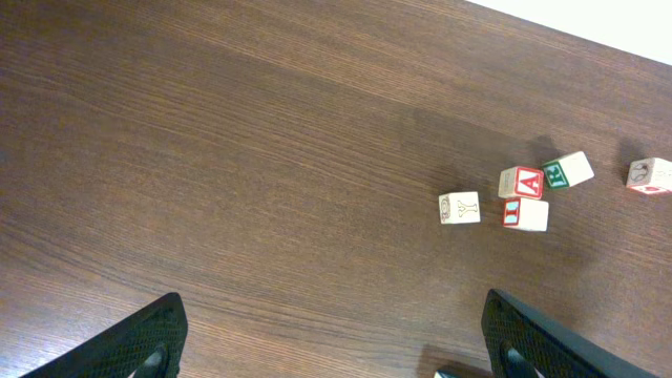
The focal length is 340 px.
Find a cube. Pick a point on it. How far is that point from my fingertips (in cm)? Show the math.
Where the fingertips would meet: pixel (333, 310), depth ~ 9.5 cm
Cube: pixel (458, 204), depth ~ 34.1 cm
Forward = object depth - fingertip depth = 34.1 - 9.5 = 24.6 cm
Right of the fingertips ~ 12.3 cm
Down from the fingertips ~ -1.9 cm
Distance = sqrt(forward**2 + right**2 + down**2) = sqrt(24.6**2 + 12.3**2 + (-1.9)**2) = 27.6 cm
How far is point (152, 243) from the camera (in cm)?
34.3
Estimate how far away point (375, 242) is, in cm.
36.1
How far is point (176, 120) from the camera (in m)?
0.361
